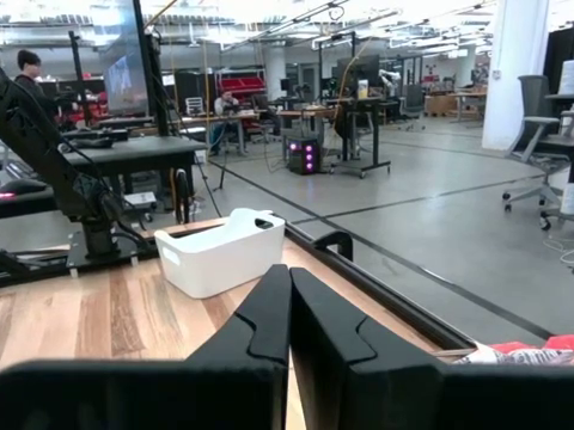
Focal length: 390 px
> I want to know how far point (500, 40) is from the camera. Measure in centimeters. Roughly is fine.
521 cm
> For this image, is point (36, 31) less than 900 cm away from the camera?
yes
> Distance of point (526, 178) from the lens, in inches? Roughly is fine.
181 in
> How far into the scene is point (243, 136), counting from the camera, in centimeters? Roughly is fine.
602 cm
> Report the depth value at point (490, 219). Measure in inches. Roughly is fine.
134 in
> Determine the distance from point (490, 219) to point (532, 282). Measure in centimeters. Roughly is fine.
115 cm
